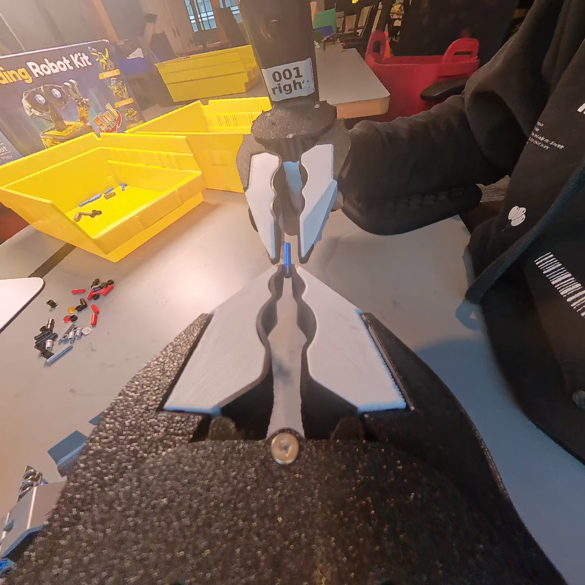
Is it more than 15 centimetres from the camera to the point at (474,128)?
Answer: Yes.
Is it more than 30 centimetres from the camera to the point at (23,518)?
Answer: No.
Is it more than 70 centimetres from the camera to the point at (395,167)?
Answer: No.
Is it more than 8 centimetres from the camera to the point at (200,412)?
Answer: No.
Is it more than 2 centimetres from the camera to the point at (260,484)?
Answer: Yes.
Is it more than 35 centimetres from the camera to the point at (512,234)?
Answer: No.
